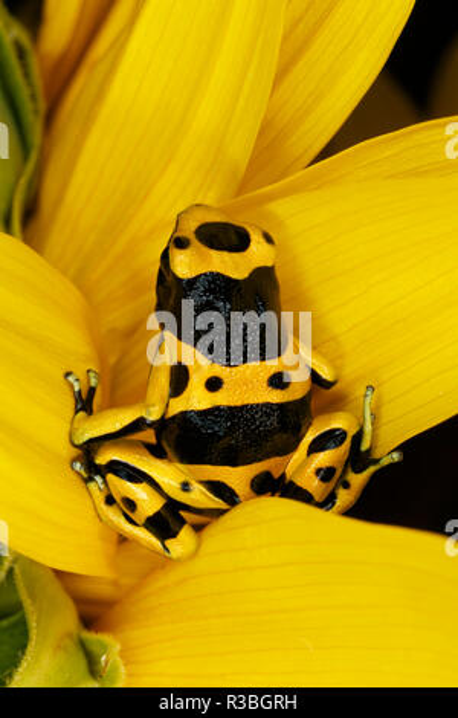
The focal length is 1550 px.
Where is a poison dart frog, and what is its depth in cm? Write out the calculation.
Pixel: (219, 407)
Edges: (191, 553), (243, 223)
Size in pixels = sqrt((243 - 191)^2 + (553 - 223)^2) = 334 px
Physical size ≈ 3.8 cm
Distance = focal length * physical size / size in pixels = 1550 * 3.8 / 334 = 17.6 cm
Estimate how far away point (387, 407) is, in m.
0.171
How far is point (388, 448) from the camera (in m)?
0.177
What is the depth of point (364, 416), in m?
0.172
